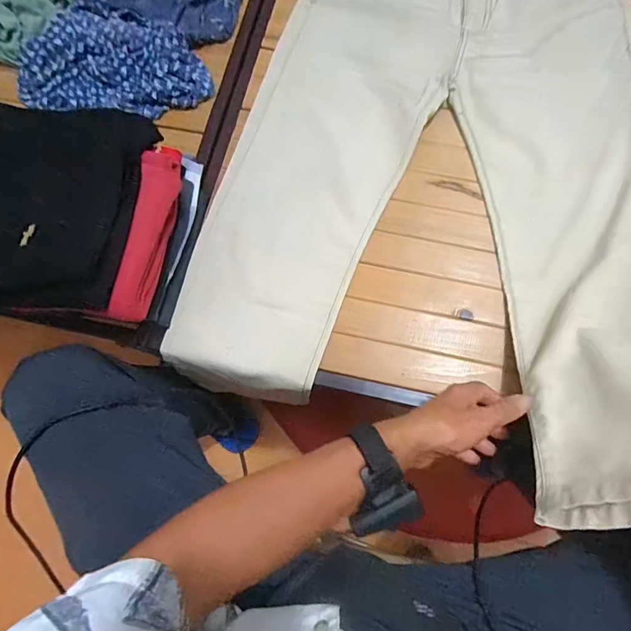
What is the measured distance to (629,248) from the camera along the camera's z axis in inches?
18.96

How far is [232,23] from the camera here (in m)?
0.684

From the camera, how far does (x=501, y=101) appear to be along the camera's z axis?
59.8cm

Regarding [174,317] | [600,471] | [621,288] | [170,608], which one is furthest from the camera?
[174,317]

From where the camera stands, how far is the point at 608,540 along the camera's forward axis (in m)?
0.416

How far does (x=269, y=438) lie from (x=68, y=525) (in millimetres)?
448

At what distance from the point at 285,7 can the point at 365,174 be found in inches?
13.23

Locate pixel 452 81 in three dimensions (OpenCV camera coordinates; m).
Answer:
(0.194, -0.328, 0.603)

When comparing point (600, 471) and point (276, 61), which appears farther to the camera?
point (276, 61)

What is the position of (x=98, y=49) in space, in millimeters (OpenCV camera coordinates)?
(-317, -389, 664)

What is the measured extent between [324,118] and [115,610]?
592 mm

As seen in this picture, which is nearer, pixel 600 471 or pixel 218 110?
pixel 600 471

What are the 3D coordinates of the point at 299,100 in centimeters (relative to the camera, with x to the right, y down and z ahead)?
(-2.1, -30.3, 61.9)

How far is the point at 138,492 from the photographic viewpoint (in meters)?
0.478

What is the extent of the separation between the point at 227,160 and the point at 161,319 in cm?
24.4

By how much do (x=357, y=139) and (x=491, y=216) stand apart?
21.2 centimetres

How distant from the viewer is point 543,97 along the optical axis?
23.16 inches

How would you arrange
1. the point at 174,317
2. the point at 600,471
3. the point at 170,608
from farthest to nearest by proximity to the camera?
the point at 174,317 > the point at 600,471 > the point at 170,608

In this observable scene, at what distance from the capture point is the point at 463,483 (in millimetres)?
609

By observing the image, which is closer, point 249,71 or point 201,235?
point 201,235

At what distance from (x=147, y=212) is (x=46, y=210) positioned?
0.203m

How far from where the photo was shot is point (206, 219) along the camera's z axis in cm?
58.2

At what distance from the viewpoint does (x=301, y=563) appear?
40.9cm
